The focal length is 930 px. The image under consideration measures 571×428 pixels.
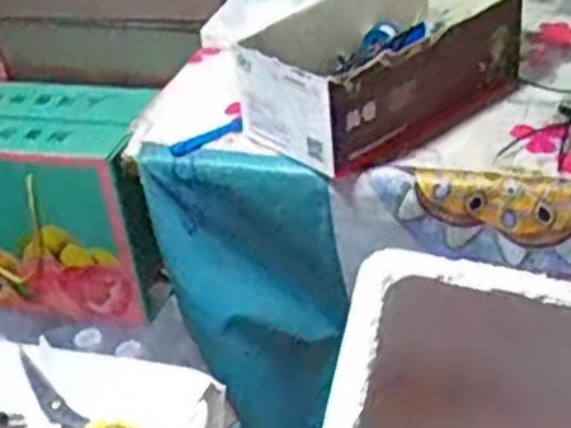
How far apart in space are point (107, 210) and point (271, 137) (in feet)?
0.895

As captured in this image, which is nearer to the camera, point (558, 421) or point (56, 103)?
point (558, 421)

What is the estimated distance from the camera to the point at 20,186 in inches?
40.95

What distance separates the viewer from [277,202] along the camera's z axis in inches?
32.57

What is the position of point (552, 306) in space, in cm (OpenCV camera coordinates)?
(19.3, 6.7, 66.5)

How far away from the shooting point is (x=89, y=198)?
3.322ft

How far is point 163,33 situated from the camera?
1011mm

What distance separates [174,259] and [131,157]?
10.8cm

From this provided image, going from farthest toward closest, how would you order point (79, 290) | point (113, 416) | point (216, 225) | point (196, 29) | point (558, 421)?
point (79, 290) → point (196, 29) → point (216, 225) → point (558, 421) → point (113, 416)

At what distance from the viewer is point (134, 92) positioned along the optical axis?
102.9 cm

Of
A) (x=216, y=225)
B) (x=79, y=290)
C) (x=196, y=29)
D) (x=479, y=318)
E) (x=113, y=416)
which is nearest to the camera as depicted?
(x=113, y=416)

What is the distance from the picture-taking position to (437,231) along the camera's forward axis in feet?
2.610

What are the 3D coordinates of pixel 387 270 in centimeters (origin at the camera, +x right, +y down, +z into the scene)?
(7.5, 4.1, 67.9)

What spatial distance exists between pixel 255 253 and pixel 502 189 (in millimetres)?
242

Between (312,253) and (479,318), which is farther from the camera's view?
(312,253)

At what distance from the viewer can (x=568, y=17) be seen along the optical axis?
950 mm

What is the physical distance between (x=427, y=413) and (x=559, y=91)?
1.035ft

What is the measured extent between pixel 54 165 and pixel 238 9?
0.255 meters

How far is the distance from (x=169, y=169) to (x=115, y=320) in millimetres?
326

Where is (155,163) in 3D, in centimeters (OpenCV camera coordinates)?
(-11.7, -4.6, 85.0)

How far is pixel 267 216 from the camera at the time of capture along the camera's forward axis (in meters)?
0.840

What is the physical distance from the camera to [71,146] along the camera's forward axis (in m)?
1.006

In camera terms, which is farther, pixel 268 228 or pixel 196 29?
pixel 196 29
